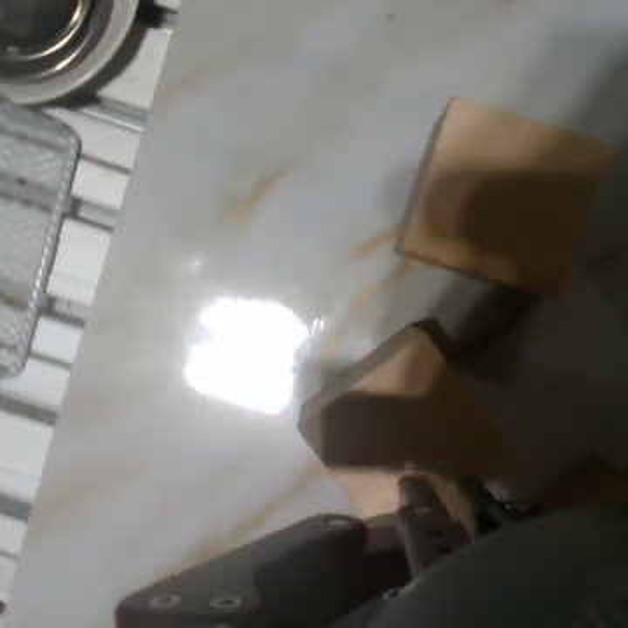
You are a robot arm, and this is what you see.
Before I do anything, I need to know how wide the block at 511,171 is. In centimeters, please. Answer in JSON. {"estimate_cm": 6.2}
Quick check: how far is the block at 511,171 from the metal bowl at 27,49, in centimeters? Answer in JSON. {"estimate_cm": 21.0}
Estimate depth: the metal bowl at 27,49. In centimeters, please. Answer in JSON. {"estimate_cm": 33.8}
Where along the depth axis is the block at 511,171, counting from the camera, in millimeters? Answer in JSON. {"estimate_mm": 286}
